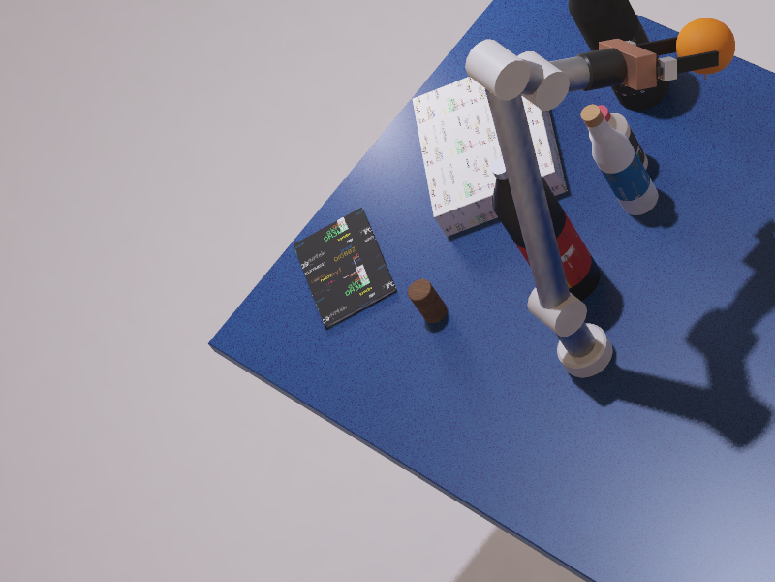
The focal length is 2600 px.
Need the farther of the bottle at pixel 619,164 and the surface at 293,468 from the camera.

surface at 293,468

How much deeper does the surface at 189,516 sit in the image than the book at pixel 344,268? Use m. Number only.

1.06

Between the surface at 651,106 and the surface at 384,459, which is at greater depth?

surface at 384,459

